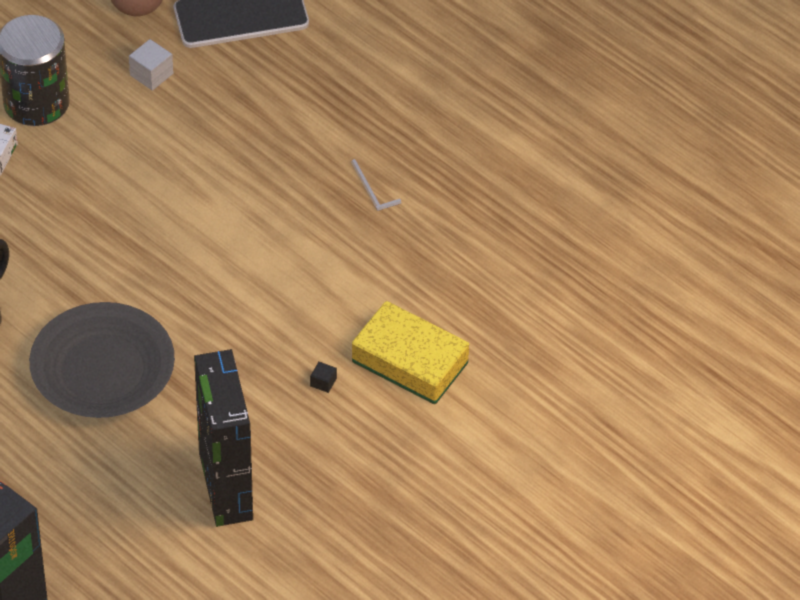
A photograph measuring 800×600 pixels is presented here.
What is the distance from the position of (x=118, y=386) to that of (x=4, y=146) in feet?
1.111

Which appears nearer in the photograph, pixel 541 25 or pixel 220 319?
pixel 220 319

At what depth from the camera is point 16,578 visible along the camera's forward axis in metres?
3.358

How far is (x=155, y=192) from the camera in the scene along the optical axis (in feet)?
12.503

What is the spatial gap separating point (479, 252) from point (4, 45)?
1.853 feet

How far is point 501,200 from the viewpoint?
3812 millimetres

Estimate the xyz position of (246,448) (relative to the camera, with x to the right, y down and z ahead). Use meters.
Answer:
(-0.152, 0.147, 3.443)

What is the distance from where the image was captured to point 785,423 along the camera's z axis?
363.1 cm

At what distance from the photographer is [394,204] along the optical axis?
3.801m

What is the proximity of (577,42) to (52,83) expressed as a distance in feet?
1.976

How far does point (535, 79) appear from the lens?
3.922 metres

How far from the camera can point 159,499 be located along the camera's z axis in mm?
3559

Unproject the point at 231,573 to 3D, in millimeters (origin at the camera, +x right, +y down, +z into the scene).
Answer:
(-170, 275, 3505)

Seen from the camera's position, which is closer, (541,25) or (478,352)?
(478,352)

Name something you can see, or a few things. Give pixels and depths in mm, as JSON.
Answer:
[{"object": "cube", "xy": [323, 377], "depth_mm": 3632}, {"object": "hex key", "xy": [371, 192], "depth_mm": 3809}]

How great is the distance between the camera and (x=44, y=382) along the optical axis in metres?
3.629

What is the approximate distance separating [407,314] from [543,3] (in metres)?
0.508

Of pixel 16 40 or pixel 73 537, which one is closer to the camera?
pixel 73 537
